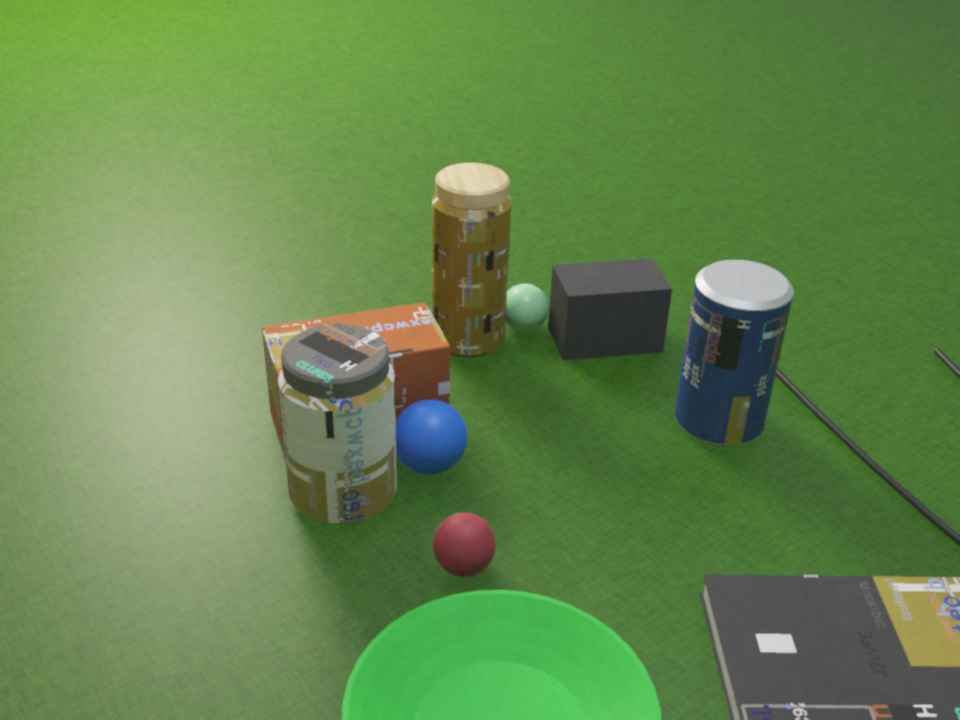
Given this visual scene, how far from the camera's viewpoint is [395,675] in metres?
0.583

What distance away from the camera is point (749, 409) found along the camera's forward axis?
2.488 ft

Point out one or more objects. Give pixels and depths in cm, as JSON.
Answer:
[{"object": "jar", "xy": [471, 257], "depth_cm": 81.0}]

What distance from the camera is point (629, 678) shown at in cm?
57.8

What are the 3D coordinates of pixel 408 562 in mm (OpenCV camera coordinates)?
(-45, 127, 673)

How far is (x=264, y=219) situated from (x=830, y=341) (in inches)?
21.45

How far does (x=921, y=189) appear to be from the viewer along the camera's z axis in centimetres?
116.6

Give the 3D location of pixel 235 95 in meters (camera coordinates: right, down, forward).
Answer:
(-0.305, -0.330, 1.343)

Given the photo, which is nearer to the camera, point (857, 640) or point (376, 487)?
point (857, 640)

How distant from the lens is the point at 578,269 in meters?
0.870

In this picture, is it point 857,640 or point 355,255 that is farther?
point 355,255

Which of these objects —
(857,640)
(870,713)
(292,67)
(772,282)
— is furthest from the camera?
(292,67)

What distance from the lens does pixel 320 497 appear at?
0.681m

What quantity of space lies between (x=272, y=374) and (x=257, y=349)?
137 mm

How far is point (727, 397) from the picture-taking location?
751 millimetres

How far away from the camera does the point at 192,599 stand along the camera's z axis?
25.26 inches

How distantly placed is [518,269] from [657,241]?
15.1cm

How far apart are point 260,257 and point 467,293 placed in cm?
26.1
